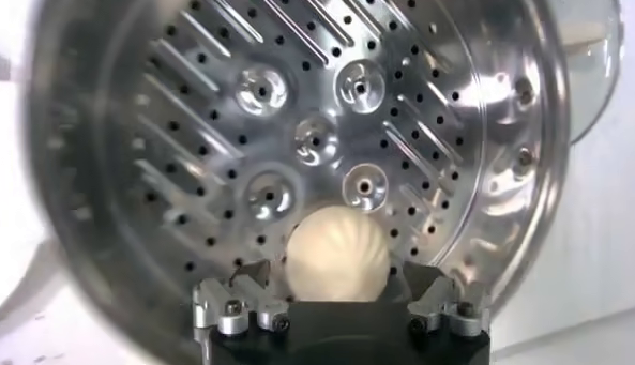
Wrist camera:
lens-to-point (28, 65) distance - 15.4 cm
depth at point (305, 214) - 25.4 cm
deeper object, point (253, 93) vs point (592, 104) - point (592, 104)
